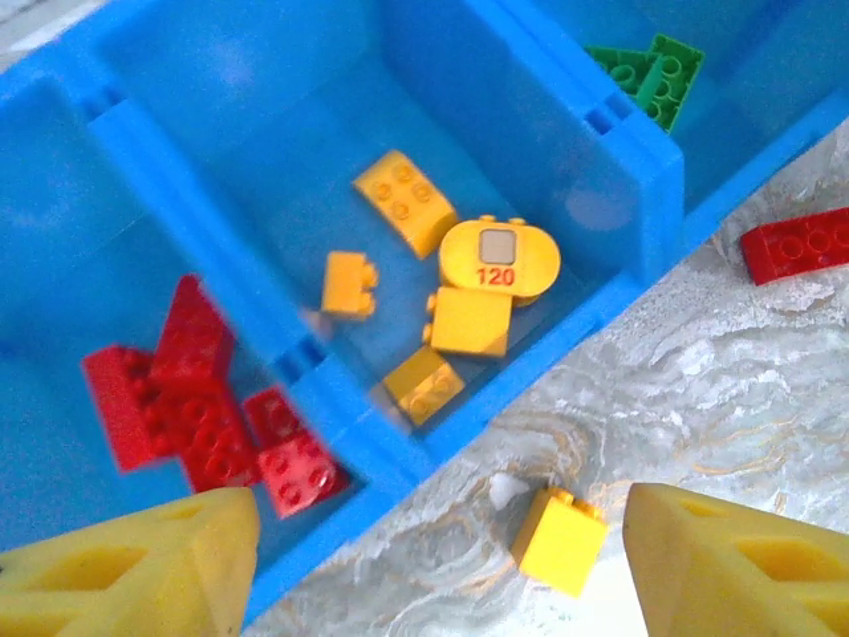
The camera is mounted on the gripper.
**If a spotlight sweeping sideways lit the green lego located at (634, 69) first and then the yellow brick located at (393, 185), which way was it moving, left or right?**
left

**If a tool sweeps the yellow brick located at (393, 185) rightward in the camera image, does the yellow brick located at (393, 185) get closer to the green lego located at (634, 69)?**
yes

**Suppose the blue bin located at (137, 105) gets flicked horizontally so it leaves the picture as soon as possible. Does it go left or right?**
left

